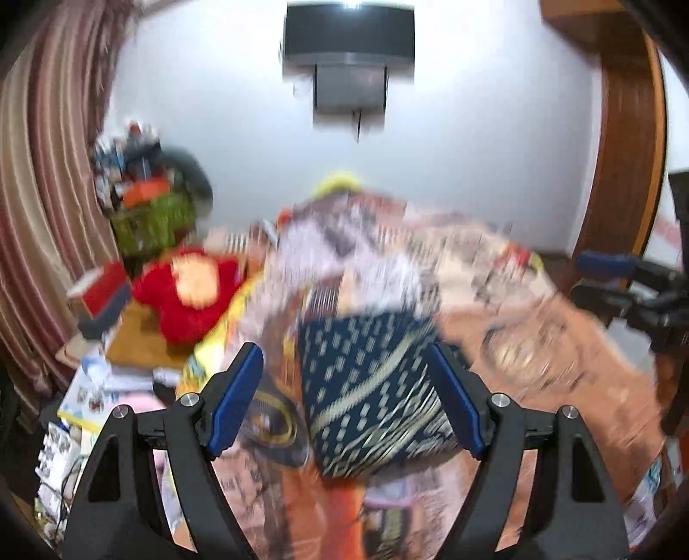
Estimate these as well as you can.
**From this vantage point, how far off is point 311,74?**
118.3 cm

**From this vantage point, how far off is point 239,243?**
98.3 cm

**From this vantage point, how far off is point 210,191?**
151.1 cm

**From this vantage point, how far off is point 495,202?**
165.2 cm

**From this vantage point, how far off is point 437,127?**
137.7 cm

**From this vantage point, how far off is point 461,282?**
53.7 cm

